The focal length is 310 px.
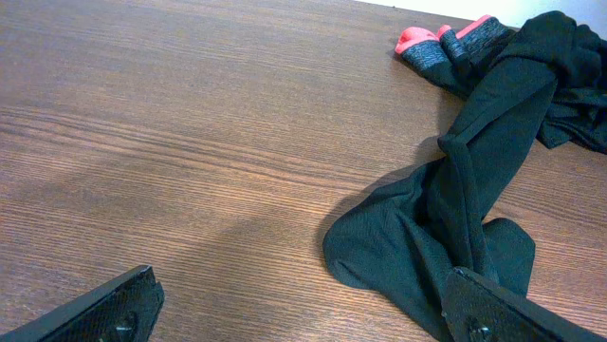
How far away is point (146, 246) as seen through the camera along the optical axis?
0.721 feet

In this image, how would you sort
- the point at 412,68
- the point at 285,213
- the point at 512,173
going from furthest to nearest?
1. the point at 412,68
2. the point at 512,173
3. the point at 285,213

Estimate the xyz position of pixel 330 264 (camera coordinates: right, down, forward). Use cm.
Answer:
(2.1, 6.6, 21.5)

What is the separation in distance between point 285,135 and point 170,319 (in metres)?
0.185

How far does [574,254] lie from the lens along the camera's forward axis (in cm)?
25.4

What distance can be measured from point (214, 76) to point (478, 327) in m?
0.346

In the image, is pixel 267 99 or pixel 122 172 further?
pixel 267 99

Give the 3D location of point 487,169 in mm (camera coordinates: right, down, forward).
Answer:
(170, 0, 277)

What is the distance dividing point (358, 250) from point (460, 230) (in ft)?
0.222

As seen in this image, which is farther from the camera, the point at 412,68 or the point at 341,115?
the point at 412,68

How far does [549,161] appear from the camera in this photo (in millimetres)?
327

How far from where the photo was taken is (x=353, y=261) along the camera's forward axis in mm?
205

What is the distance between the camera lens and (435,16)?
1.758 ft

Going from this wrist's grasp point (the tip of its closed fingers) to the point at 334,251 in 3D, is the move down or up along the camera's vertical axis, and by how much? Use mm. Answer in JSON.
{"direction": "down", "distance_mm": 21}

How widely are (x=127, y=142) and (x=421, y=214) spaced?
0.261m

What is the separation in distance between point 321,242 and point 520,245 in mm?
146

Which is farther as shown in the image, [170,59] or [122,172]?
[170,59]

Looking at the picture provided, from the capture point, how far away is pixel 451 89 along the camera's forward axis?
0.385m

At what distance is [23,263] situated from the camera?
20.3 centimetres

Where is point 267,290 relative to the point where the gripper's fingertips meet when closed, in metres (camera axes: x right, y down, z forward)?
(-0.022, 0.047, 0.115)

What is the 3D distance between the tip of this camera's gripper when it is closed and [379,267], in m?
0.122

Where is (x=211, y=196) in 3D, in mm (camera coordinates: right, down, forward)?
(-73, 22, 253)

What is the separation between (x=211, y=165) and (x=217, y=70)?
0.147 metres

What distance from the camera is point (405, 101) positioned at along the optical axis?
14.41 inches

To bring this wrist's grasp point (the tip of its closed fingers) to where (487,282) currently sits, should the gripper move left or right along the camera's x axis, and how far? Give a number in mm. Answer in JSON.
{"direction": "right", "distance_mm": 48}

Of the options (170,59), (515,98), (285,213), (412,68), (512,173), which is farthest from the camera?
(412,68)

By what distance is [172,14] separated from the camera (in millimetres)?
437
